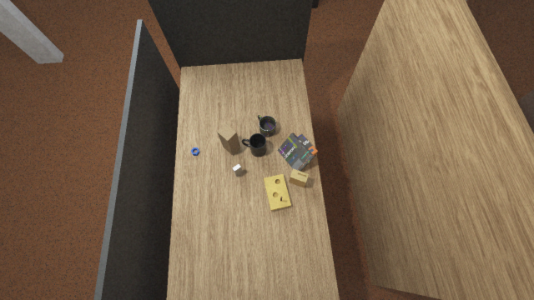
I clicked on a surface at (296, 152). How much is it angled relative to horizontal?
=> 48°
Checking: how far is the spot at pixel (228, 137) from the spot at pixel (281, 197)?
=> 12.2 inches
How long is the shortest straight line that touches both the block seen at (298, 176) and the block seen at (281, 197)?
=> 0.7 inches
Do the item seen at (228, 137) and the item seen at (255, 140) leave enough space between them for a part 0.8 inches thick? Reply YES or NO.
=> NO
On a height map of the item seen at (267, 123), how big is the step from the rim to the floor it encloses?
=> 2.3 inches
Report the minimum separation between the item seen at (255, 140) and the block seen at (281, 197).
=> 4.2 inches
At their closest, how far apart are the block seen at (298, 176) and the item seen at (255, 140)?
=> 5.8 inches
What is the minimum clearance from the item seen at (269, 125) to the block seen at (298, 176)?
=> 7.8 inches
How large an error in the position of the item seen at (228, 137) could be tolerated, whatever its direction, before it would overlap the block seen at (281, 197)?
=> 6.9 inches
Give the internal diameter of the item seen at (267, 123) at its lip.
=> 2.8 inches
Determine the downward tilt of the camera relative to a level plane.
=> 67°
